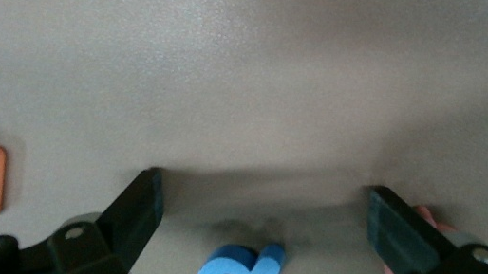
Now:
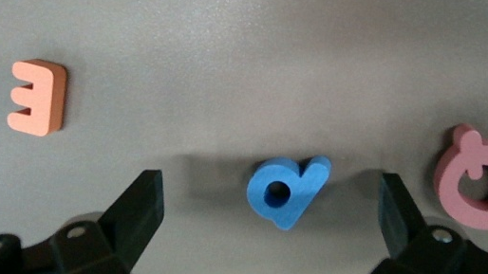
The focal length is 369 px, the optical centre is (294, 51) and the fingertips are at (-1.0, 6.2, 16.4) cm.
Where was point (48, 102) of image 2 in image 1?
out of view
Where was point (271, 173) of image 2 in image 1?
[220, 267]
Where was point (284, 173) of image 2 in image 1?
[233, 267]
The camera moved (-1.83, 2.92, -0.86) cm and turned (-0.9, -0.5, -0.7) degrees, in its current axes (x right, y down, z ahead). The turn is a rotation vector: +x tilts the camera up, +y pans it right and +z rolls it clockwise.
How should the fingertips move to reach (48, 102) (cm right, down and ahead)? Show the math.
Same point in image 1: out of view, so can't triangulate
Estimated depth ≈ 15.7 cm
Right of the camera = (x - centre x) × depth / focal length = (48 - 294) × 15.7 / 369 = -10.5 cm
Down from the camera = (y - centre y) × depth / focal length = (102 - 51) × 15.7 / 369 = 2.2 cm
Offset = (right, down, depth) - fingertips = (-10.5, 2.2, 15.7) - (-1.0, 6.2, 16.4) = (-9.5, -4.0, -0.7) cm
If I closed now, would that point be between the fingertips? no
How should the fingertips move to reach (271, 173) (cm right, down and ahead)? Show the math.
Same point in image 1: (220, 267)
Lens distortion: small
Corrected for the turn = (220, 267) rotated by (0.9, 0.5, 0.7) degrees = (221, 258)
Parallax in y = 258 - 173 = 85 px
Pixels from centre = 258 - 51 = 207 px
Depth = (focal length × move down - pixels from centre × move ahead) / parallax = (369 × 2.92 - 207 × (-0.86)) / 85 = (1077.48 - (-178.02)) / 85 = 1255.5 / 85 = 14.8 cm
Right of the camera = (x - centre x) × depth / focal length = (271 - 294) × 14.8 / 369 = -0.9 cm
Down from the camera = (y - centre y) × depth / focal length = (173 - 51) × 14.8 / 369 = 4.9 cm
Offset = (right, down, depth) - fingertips = (-0.9, 4.9, 14.8) - (-1.0, 6.2, 16.4) = (0.1, -1.3, -1.6) cm
If I closed now, would that point be between the fingertips? maybe
